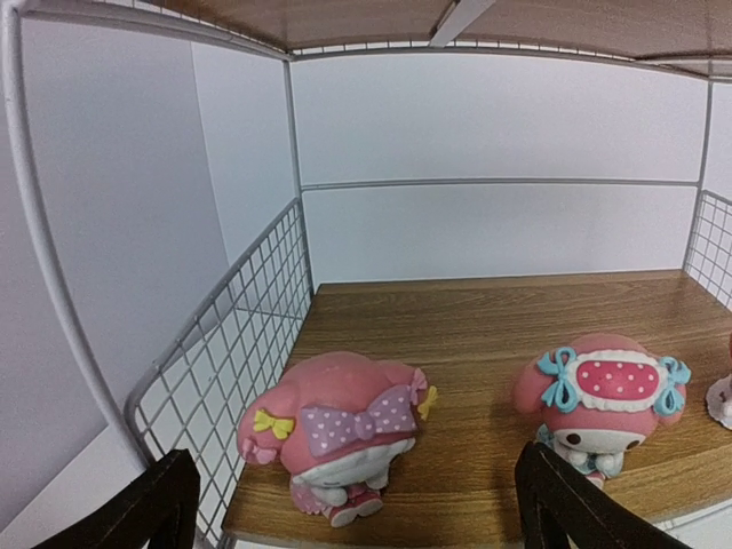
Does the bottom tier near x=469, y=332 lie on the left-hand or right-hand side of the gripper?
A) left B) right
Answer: B
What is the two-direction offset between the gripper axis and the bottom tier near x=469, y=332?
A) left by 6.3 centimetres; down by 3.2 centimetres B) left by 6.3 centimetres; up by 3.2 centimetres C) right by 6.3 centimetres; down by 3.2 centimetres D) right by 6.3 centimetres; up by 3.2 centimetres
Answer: C
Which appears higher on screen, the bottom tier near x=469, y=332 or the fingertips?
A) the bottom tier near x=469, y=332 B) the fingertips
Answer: A
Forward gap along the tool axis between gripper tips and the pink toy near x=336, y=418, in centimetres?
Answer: 0.8 centimetres
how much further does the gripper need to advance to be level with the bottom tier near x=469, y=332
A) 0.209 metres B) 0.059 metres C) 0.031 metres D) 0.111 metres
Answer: D
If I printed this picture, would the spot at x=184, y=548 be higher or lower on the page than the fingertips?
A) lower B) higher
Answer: A
